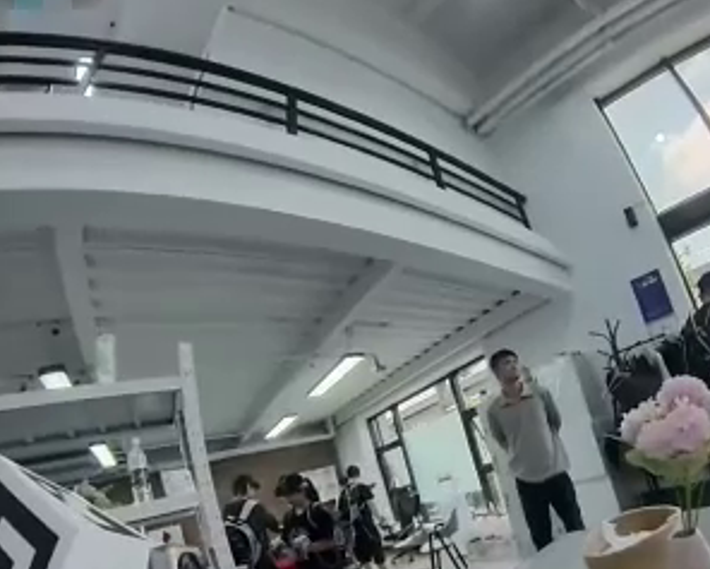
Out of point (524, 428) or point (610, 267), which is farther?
point (610, 267)

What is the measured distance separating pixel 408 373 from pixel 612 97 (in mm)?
4520

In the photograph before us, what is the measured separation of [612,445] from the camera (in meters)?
2.290

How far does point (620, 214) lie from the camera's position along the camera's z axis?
10.042 feet

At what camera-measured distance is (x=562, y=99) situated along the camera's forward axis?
13.005 ft

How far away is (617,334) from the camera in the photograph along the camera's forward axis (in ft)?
9.112

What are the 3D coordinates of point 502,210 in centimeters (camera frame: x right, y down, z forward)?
(150.2, -86.5, 382.9)

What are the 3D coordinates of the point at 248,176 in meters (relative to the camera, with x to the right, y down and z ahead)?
(-0.581, -0.582, 2.158)

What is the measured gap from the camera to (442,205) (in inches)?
107.87

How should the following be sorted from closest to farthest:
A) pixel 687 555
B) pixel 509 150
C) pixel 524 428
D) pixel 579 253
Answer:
1. pixel 687 555
2. pixel 524 428
3. pixel 579 253
4. pixel 509 150

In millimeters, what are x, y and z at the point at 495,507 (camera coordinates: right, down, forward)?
(1654, 2850, 3846)

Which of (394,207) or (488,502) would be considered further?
(488,502)

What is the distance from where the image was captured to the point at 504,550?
3.196 metres

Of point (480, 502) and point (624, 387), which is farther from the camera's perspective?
point (480, 502)

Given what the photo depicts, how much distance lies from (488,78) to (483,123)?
638mm

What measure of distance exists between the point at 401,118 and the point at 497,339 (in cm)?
260.8

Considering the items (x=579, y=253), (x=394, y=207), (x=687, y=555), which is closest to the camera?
(x=687, y=555)

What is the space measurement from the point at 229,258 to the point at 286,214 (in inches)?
30.23

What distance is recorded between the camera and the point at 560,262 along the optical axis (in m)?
3.349

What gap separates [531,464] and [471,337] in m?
2.691

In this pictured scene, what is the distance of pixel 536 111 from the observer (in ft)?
13.890

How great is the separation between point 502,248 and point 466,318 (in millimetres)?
1541

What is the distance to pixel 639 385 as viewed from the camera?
200.9 cm
